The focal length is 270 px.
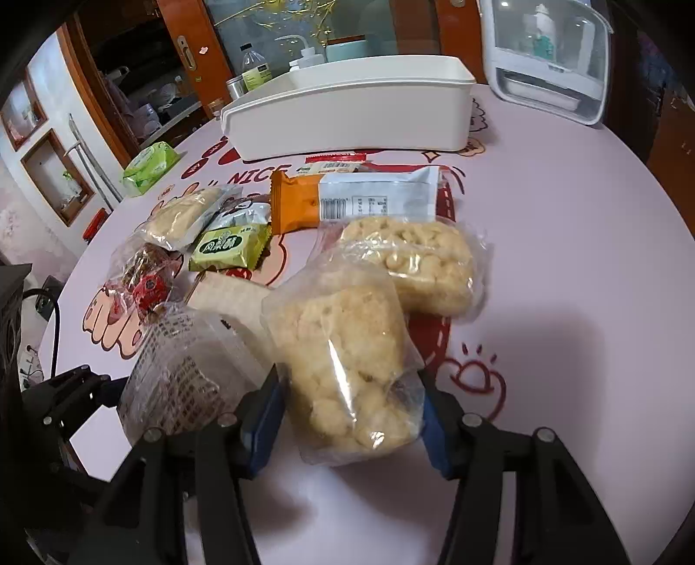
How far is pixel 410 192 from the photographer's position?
0.540 ft

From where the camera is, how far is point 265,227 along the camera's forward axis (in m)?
0.210

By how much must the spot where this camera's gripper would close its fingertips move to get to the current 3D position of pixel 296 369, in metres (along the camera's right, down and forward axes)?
(-0.022, -0.008, -0.023)

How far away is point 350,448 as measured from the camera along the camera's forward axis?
8.7cm

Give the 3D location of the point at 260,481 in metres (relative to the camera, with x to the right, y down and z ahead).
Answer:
(-0.048, 0.100, 0.116)

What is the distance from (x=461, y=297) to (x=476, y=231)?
0.080m

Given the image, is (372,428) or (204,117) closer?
(372,428)

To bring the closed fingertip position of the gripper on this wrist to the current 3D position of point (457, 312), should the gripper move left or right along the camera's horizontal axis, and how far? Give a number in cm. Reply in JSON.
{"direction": "right", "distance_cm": 5.6}

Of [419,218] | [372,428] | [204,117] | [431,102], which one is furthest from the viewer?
[204,117]

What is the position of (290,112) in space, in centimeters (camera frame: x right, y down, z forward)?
(-6.4, -20.6, 23.5)

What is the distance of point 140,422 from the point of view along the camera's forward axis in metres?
0.097

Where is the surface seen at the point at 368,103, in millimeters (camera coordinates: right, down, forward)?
(19, -194, 210)

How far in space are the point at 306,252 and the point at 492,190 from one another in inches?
6.78

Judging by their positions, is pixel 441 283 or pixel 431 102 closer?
pixel 441 283

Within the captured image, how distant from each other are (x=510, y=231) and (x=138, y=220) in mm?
515

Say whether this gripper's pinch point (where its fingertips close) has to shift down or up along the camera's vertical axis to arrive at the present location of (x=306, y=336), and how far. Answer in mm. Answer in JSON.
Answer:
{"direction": "up", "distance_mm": 21}

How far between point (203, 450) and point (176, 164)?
617mm

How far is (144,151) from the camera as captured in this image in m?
0.401

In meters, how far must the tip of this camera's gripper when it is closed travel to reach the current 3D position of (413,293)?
0.051

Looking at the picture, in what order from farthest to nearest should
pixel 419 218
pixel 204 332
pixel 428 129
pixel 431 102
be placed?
pixel 428 129, pixel 431 102, pixel 419 218, pixel 204 332

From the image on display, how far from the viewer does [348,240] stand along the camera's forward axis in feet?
0.521

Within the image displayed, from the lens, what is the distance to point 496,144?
24.2 cm

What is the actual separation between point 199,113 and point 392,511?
1993 millimetres

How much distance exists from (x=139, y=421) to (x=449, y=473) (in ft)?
0.479

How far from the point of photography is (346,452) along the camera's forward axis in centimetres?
8.7

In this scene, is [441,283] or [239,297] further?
[239,297]

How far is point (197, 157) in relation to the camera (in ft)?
1.364
